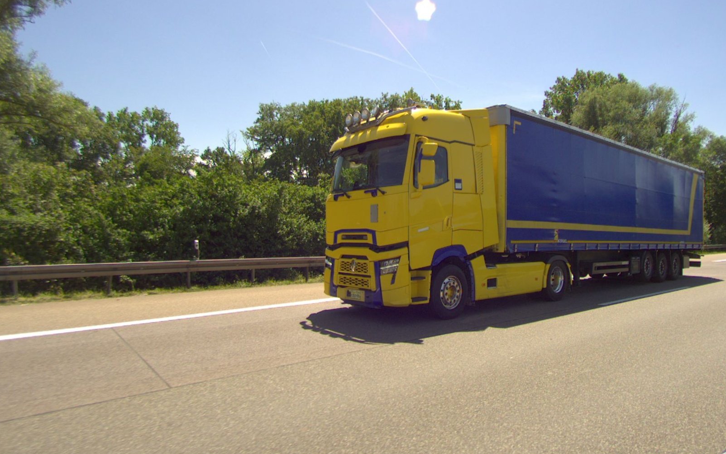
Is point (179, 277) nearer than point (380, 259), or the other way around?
point (380, 259)

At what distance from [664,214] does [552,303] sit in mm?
7685

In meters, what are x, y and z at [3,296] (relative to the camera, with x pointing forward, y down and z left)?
(11.84, 1.74, 9.34)

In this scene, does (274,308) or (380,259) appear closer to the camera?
(380,259)

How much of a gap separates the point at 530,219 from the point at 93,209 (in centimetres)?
1259

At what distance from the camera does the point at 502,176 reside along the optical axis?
358 inches

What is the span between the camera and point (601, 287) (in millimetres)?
12954

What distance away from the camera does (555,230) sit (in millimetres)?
10319

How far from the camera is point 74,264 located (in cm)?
1222

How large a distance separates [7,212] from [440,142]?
1163 cm

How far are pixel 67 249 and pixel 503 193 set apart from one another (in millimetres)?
11740

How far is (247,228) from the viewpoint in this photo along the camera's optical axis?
16.0 meters

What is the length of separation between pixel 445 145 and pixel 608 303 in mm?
5366

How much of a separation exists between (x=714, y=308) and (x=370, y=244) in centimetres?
717

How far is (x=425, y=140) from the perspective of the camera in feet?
26.2

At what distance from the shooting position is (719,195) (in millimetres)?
49661

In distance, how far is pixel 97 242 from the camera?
516 inches

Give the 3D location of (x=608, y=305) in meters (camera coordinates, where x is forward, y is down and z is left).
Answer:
(9.62, 1.64, -5.34)

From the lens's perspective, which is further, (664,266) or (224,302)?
(664,266)

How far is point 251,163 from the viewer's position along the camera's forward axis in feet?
248

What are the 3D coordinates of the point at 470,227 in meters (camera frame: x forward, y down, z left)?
(8.55, 0.01, -2.05)

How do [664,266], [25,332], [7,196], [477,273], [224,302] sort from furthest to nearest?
1. [664,266]
2. [7,196]
3. [224,302]
4. [477,273]
5. [25,332]

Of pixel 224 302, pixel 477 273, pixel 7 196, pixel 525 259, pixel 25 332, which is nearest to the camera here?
pixel 25 332
